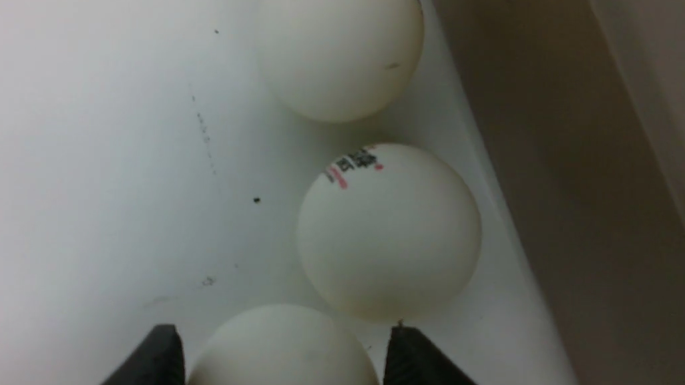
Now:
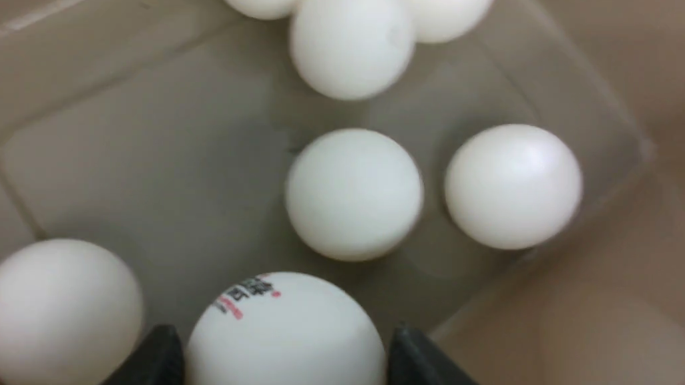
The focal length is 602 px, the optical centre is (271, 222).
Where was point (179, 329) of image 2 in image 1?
on the gripper
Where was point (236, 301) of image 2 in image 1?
moved
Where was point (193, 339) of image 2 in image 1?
moved
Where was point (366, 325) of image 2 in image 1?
moved
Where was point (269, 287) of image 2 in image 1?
moved
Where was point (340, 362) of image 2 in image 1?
moved
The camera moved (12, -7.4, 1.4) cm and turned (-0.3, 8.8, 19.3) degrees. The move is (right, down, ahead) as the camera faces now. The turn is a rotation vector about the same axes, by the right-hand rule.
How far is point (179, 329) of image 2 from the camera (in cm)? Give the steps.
In image 1: it moves with the camera, so can't triangulate
Depth by eye: about 17.4 cm
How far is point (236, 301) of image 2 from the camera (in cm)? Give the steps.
In image 1: it moved, so can't triangulate
Depth by eye: about 11.7 cm
